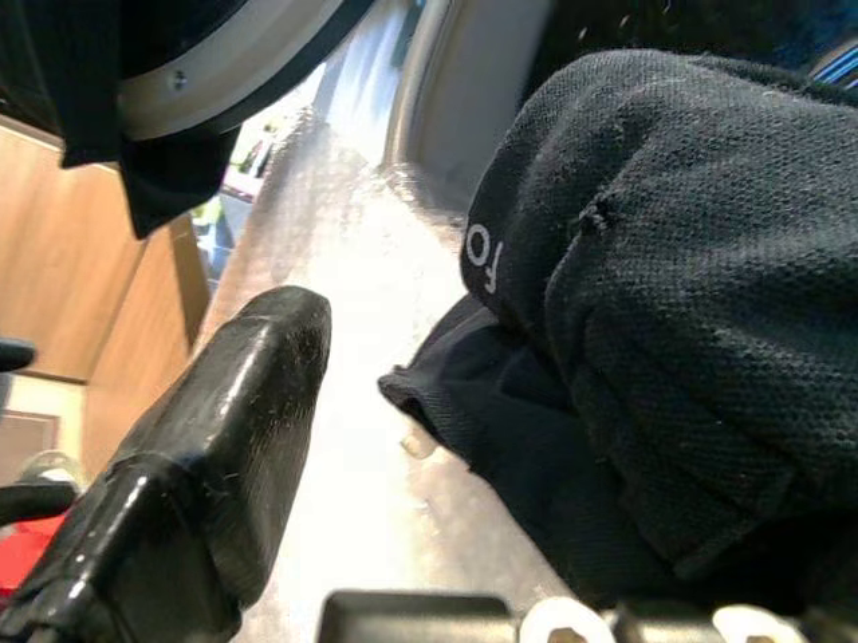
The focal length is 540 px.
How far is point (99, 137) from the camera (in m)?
0.28
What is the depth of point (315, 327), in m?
0.09
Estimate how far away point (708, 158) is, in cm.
7.0
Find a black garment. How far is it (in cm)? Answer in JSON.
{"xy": [662, 227], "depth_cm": 6.9}
